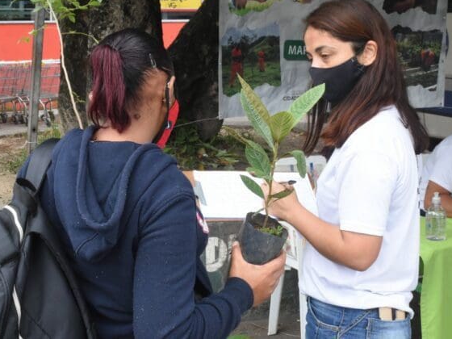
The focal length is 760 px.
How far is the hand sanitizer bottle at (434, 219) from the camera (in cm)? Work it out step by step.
Endpoints: (435, 192), (435, 240)
Physical size ≈ 22.7 cm
Apparent size = 240 − 192 = 48 px
Depth = focal length × physical size / apparent size = 760 × 22.7 / 48 = 359.4 cm
